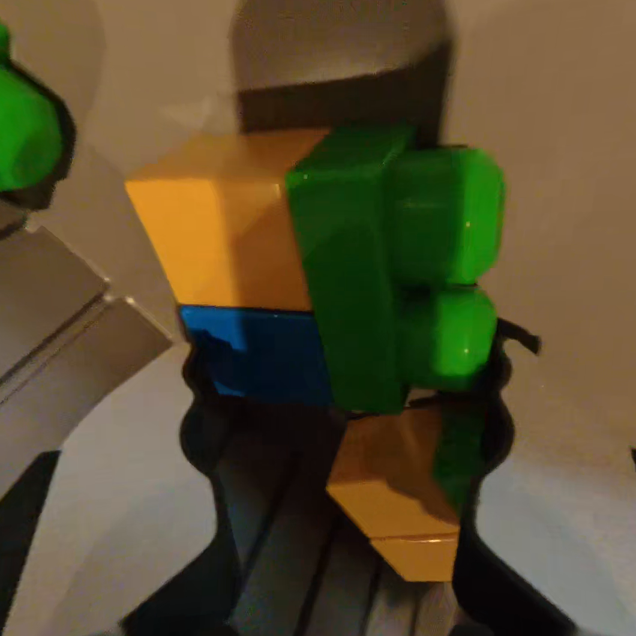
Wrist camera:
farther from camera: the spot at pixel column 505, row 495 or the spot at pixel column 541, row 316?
spot at pixel column 541, row 316
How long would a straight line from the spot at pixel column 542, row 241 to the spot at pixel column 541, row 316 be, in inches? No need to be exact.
1
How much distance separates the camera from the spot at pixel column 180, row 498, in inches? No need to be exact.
3
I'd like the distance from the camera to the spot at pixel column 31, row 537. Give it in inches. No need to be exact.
3
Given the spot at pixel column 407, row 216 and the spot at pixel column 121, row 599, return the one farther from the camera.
spot at pixel column 407, row 216
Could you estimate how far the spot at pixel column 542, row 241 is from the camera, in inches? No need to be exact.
5
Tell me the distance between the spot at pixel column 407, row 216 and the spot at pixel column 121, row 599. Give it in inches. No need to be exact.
3
